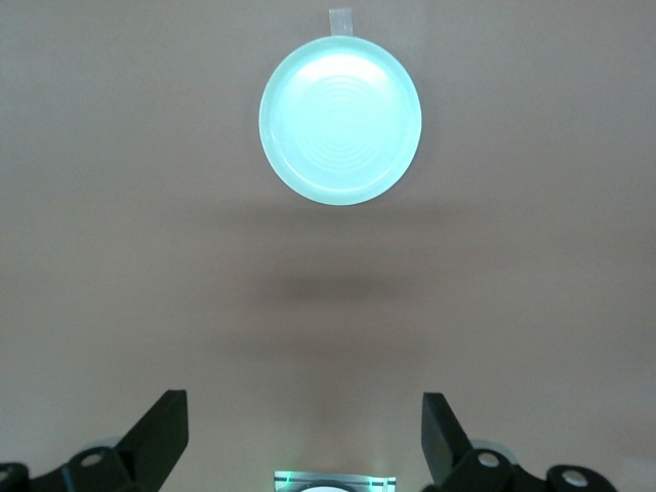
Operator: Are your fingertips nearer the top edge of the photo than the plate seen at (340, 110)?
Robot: no
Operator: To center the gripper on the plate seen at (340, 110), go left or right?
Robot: right
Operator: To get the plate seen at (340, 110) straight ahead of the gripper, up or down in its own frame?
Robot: up
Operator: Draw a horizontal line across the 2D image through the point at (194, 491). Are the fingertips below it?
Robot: no
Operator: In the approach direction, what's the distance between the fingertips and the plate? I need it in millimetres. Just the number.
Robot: 310
